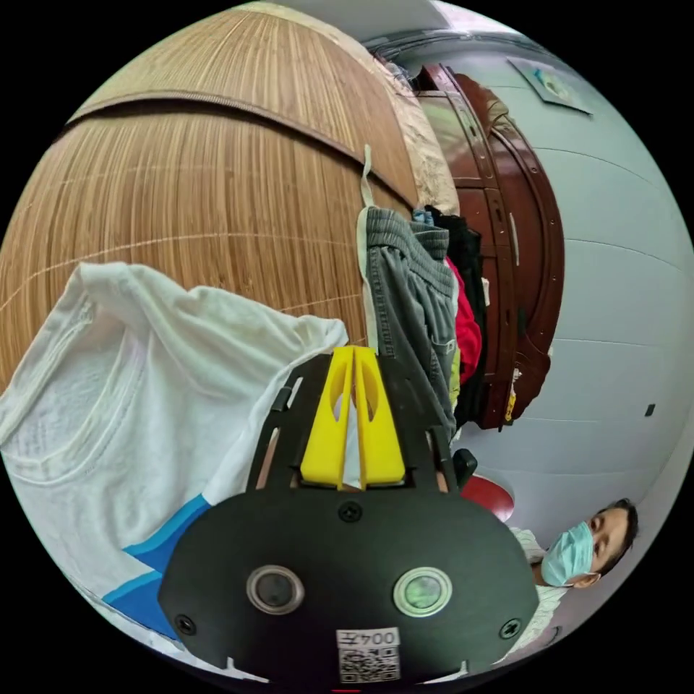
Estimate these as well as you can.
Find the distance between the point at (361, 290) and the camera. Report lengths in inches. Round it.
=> 15
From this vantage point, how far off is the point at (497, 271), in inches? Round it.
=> 43
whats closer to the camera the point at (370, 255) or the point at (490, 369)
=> point at (370, 255)
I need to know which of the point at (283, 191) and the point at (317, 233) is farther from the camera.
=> point at (317, 233)
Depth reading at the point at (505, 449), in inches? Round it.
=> 68
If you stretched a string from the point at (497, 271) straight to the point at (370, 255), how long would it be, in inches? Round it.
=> 49
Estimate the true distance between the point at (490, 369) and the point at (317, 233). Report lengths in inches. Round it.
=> 61
